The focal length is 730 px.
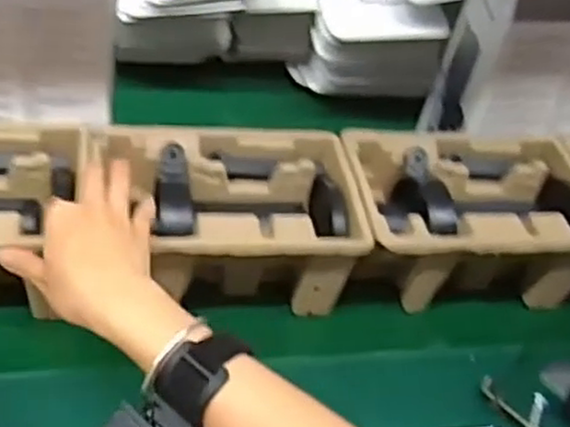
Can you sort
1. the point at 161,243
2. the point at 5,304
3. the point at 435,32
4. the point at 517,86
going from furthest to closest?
1. the point at 435,32
2. the point at 517,86
3. the point at 5,304
4. the point at 161,243

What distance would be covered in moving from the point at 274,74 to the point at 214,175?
0.32 m

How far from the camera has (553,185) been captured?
0.69 meters

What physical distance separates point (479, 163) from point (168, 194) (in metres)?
0.29

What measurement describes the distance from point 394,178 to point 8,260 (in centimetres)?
35.2

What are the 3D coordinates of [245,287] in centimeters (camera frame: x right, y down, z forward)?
(-3.6, 6.6, 65.0)

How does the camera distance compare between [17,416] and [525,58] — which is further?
[525,58]

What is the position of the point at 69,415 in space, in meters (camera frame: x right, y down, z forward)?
(-0.182, 0.170, 0.609)

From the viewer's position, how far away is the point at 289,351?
2.270 feet

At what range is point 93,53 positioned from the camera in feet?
1.96

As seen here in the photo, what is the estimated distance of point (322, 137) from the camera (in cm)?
67.4

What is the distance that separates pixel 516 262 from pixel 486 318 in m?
0.06

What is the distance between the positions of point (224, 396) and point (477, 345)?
347 mm

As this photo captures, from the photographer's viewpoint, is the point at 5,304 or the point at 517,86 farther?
the point at 517,86

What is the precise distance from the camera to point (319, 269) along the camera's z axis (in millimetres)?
609

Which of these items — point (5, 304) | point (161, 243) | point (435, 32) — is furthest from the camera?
point (435, 32)

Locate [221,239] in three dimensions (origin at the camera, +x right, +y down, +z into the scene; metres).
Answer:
(-0.049, 0.020, 0.561)

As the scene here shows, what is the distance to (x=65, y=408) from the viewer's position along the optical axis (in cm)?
60.9

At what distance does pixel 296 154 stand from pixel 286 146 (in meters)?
0.01

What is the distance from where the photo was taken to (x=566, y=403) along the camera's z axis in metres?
0.60

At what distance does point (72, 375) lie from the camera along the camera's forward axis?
24.07 inches

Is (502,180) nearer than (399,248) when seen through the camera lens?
No

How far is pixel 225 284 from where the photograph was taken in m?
0.65
